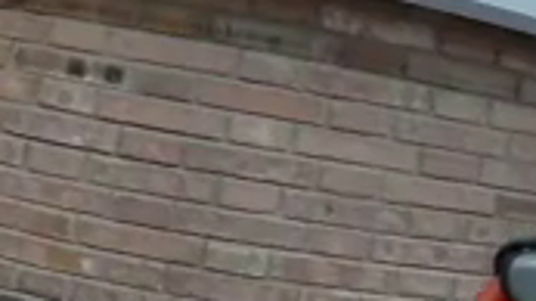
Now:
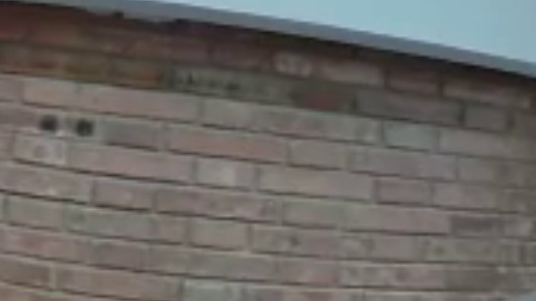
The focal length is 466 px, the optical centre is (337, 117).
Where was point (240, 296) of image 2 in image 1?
[266, 263]
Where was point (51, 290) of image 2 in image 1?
[68, 242]
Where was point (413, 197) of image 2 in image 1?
[459, 172]
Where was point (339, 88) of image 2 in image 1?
[388, 49]
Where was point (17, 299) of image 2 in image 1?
[33, 250]
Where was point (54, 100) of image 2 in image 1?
[83, 44]
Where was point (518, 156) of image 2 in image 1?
out of view
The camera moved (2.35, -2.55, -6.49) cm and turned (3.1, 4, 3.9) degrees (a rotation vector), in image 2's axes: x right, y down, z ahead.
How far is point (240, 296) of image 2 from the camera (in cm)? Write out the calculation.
Match in image 1: (266, 263)
Lens distortion: too large to triangulate
Depth ≈ 86.1 cm
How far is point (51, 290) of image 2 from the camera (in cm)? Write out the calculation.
Match in image 1: (68, 242)
Lens distortion: too large to triangulate
Depth ≈ 78.7 cm
